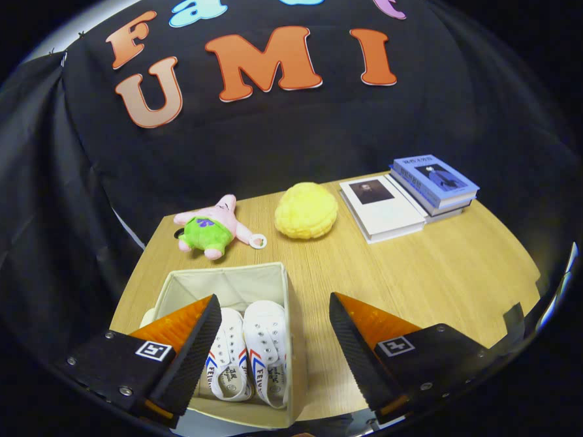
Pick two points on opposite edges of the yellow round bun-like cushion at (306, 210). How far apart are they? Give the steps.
True span ~ 14.7 cm
Endpoints: (275, 210), (337, 210)
Span in pixels = 337 - 275 = 62 px
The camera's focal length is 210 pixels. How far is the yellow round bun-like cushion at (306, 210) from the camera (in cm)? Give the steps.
Depth = focal length * true span / span in pixels = 210 * 14.7 / 62 = 49.8 cm
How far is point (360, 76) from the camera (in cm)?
56.9
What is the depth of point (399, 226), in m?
0.445
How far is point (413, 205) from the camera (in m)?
0.498
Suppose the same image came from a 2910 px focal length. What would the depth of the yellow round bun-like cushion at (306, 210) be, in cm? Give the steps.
Depth = focal length * true span / span in pixels = 2910 * 14.7 / 62 = 690.0 cm
